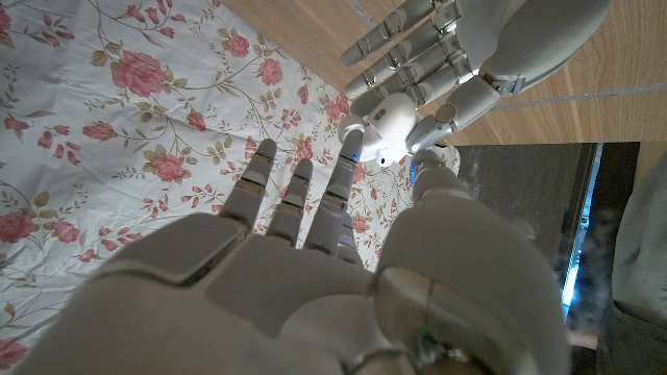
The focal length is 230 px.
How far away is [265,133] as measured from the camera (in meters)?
0.62

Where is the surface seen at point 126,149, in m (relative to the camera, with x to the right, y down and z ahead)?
(-0.431, -0.087, 0.473)

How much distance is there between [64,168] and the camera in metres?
0.43

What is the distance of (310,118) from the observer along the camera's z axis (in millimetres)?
685

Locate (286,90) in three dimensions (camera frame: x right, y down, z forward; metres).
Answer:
(-0.141, -0.267, 0.636)

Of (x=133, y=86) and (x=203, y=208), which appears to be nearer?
(x=133, y=86)

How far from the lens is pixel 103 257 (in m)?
0.47

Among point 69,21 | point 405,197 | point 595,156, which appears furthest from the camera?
point 595,156

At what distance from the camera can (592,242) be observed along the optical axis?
1263 millimetres

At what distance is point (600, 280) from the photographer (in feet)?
4.04

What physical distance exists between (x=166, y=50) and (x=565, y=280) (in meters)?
2.02

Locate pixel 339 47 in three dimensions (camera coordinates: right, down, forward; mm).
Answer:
(4, -318, 538)

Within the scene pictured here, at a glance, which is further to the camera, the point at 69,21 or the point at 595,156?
the point at 595,156

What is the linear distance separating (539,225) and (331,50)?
163.1 cm

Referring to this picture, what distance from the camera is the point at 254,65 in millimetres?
586

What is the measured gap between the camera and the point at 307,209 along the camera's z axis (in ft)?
2.37

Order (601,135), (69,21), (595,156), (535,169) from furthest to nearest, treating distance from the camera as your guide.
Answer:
1. (535,169)
2. (595,156)
3. (601,135)
4. (69,21)

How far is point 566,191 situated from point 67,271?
6.832 ft

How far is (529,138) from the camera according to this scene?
62.5cm

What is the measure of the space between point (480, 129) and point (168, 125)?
2.632 feet

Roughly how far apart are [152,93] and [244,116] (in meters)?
0.18

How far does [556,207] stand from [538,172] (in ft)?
0.72

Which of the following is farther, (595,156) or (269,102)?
(595,156)
